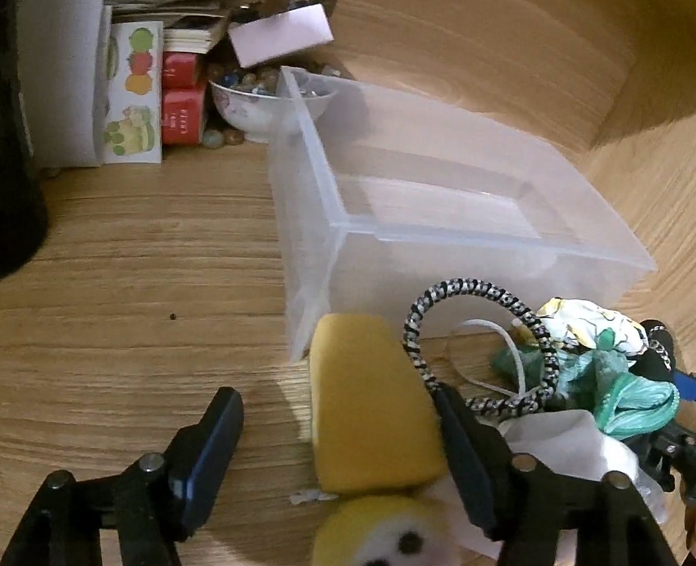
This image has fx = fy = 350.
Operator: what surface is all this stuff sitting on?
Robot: It's sitting on a light brown wood-grain surface.
Operator: nearer the camera? the wooden desk at pixel (83, 290) or the spot at (486, 482)
Answer in a sentence.
Robot: The spot at (486, 482) is the nearer one.
Operator: How far does the spot at (553, 265) lie from the point of view of this shot? Tell me briefly.
Robot: 0.146 meters.
Operator: Would you say the spot at (236, 273) is behind the spot at (274, 36), depth-wise, from the camera's view?
Robot: No
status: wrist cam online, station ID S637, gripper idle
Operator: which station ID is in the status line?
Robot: The station ID is S637.
Operator: Between the point at pixel (589, 324) and the yellow sponge block at pixel (367, 408), which is nearer the lens? Answer in a sentence.
Robot: The yellow sponge block is the nearer one.
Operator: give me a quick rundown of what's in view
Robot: A clear plastic bin sits near the middle, with a yellow block, a black and white braided loop and a pile of crumpled green and white items in front of it. Behind it on the left are a bowl of small stones, some red boxes and a card with fruit pictures. Two black gripper fingers reach in from the bottom edge.
